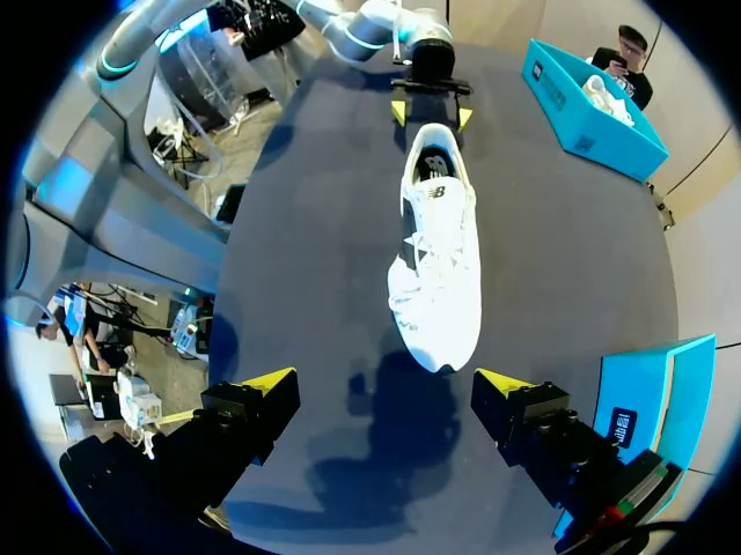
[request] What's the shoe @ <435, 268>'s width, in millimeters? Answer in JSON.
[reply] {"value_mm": 84}
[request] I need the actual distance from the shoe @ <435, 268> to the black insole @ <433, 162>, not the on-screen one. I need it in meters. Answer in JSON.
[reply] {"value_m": 0.176}
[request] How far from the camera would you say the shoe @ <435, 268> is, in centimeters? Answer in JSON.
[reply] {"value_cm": 23.8}
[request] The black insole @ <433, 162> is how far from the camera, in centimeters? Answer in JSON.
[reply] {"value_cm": 31.2}
